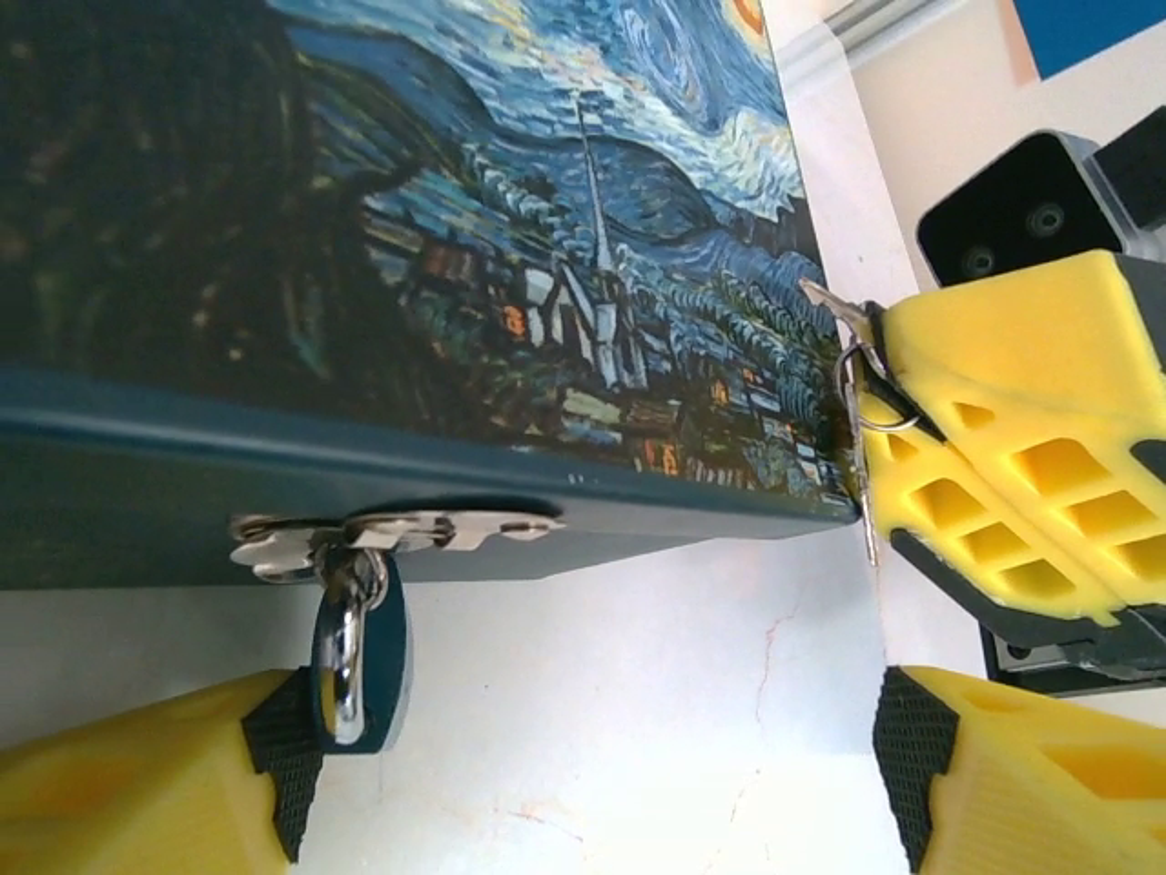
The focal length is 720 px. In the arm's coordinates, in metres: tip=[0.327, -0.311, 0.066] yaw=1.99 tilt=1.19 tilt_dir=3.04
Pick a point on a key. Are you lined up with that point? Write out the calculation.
Key: pixel (855, 374)
Going straight down, the gripper lands at: (370, 728)
Offset right in the picture ~ 0.027 m
Offset up in the picture ~ 0.050 m
Picture right, in the arm's axes = (cos(yaw), sin(yaw)) = (cos(1.99), sin(1.99)) = (-0.407, 0.913)
Picture up, in the arm's axes = (-sin(yaw), cos(yaw)) = (-0.913, -0.407)
Move = offset right * picture right + offset up * picture up = 0.027 * (-0.407, 0.913) + 0.050 * (-0.913, -0.407) = (-0.057, 0.004) m
New position = tip + move = (0.327, -0.311) + (-0.057, 0.004) = (0.270, -0.307) m
Length of the move = sqrt((-0.057)**2 + 0.004**2) = 0.057 m
Lined up (within 0.02 m)? 0.057 >= 0.02, so no
